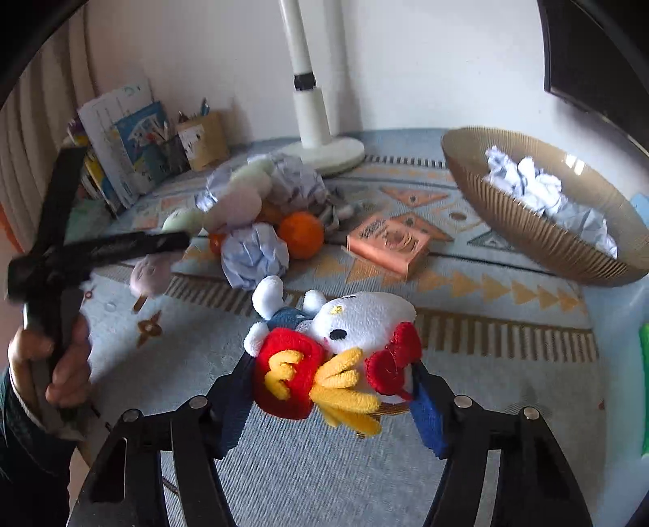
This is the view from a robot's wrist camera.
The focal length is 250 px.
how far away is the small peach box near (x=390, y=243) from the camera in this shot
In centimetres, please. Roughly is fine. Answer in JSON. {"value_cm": 19}
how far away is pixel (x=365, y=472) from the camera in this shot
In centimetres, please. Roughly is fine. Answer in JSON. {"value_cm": 10}
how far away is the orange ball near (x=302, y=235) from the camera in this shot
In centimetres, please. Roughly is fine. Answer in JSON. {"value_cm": 20}
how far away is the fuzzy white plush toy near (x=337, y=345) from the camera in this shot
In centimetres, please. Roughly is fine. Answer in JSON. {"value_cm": 9}
